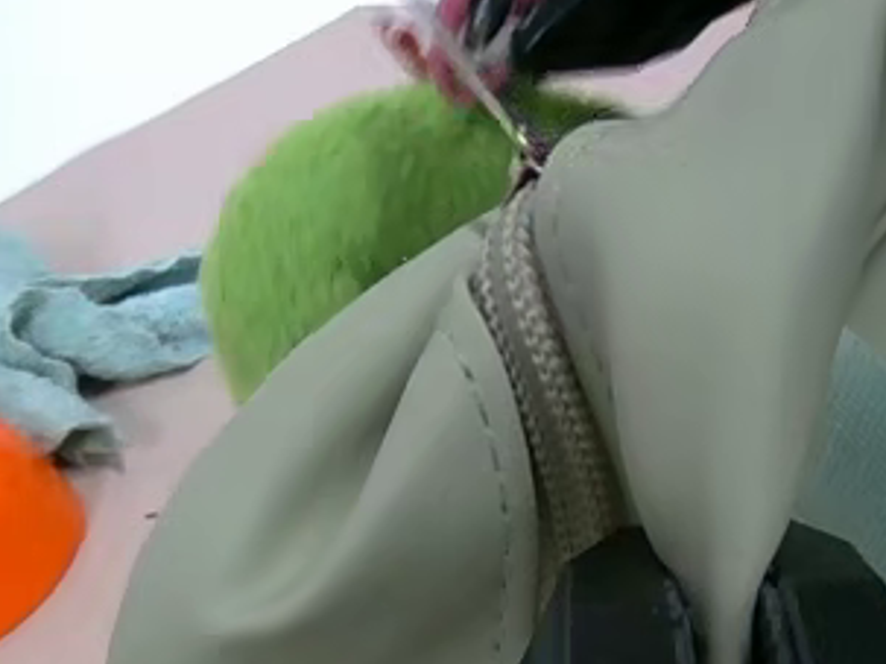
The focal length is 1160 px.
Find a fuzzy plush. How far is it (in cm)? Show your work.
Location: (390, 171)
Opposite edges: (205, 312), (464, 112)
Apparent size = √((464 − 205)² + (312 − 112)²) = 327 px
Physical size ≈ 4.1 cm
Distance = focal length × physical size ÷ apparent size = 1160 × 4.1 ÷ 327 = 14.5 cm
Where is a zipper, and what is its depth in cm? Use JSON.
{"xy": [577, 492], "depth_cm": 9.5}
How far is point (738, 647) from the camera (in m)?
0.078
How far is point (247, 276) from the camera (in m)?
0.138
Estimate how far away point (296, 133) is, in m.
0.138
